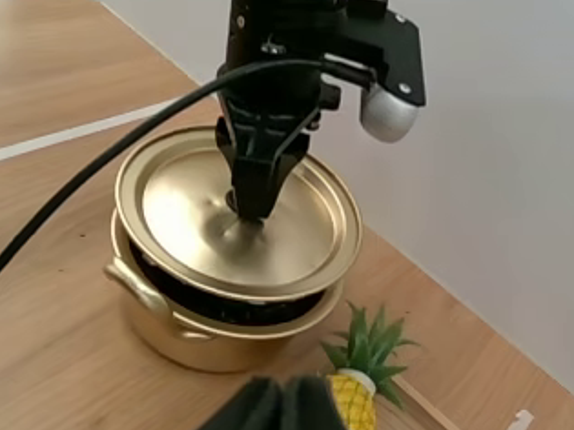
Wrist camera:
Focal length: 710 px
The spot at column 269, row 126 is 7.6 in above the table.
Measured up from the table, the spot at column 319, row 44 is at 9.5 in.
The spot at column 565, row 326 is 2.0 in above the table.
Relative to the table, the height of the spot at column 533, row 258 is 3.4 in.
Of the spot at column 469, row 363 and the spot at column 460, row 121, the spot at column 469, row 363 is lower.
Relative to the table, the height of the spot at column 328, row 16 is 10.1 in.
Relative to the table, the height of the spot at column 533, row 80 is 8.4 in.
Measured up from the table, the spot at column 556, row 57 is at 9.4 in.
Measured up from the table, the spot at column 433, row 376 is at 0.0 in.
